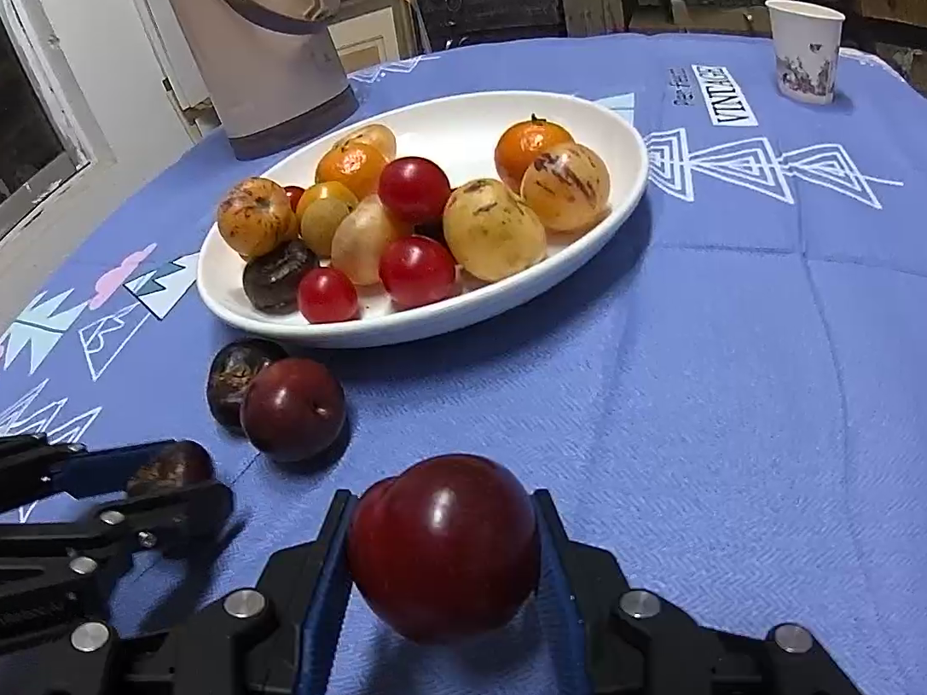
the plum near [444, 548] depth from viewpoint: 0.09 metres
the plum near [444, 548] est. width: 0.04 metres
